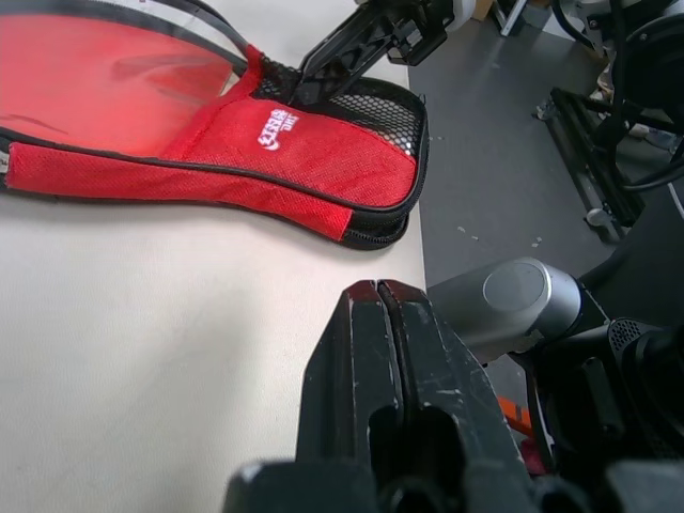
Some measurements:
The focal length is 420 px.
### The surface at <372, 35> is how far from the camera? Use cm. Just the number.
24.8

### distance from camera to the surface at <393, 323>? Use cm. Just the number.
7.3

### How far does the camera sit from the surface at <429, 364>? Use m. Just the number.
0.064

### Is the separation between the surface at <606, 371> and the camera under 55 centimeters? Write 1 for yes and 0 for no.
1

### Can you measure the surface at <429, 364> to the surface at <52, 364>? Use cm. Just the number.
13.6

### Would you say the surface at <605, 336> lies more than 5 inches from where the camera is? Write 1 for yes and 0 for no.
1

